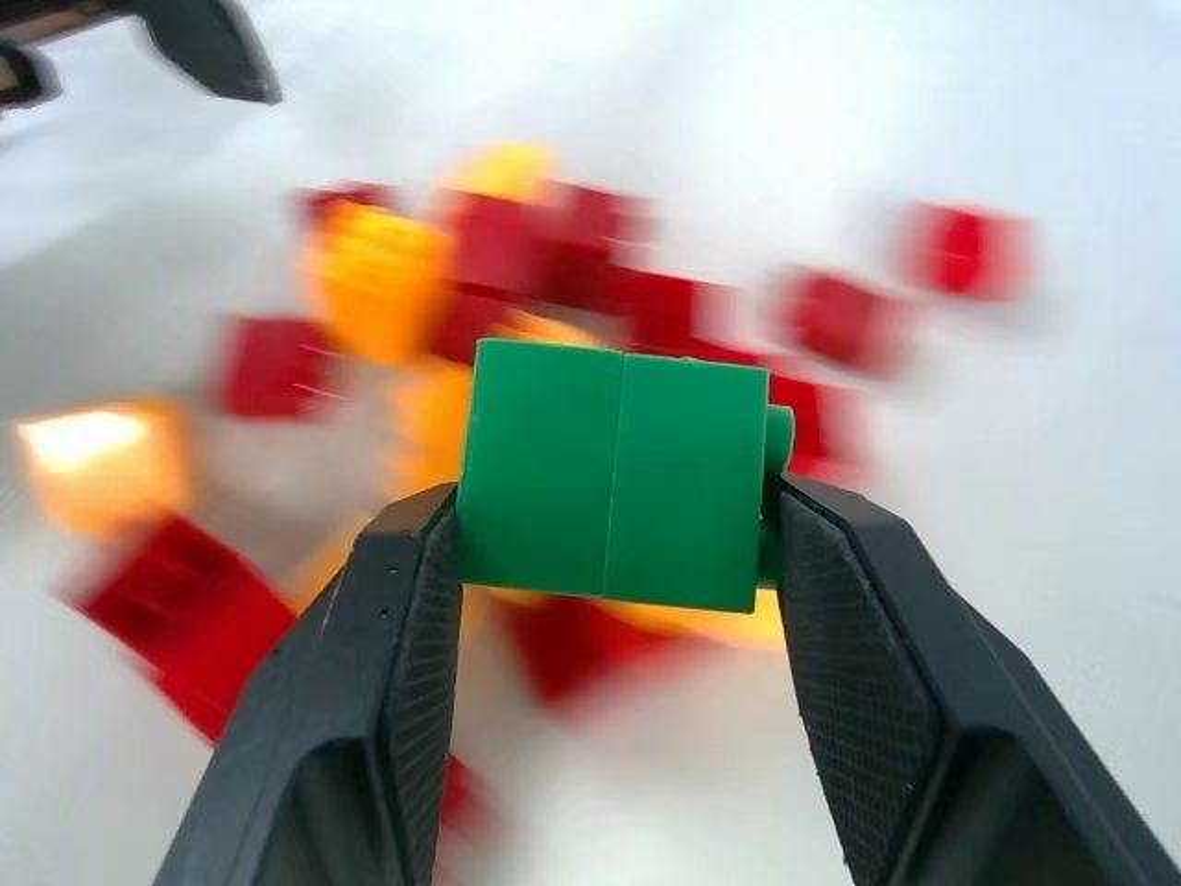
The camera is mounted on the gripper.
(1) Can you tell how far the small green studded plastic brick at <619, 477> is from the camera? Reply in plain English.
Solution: In camera coordinates, the small green studded plastic brick at <619, 477> has a depth of 92 mm.
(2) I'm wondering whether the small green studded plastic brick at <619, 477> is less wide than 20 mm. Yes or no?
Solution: no
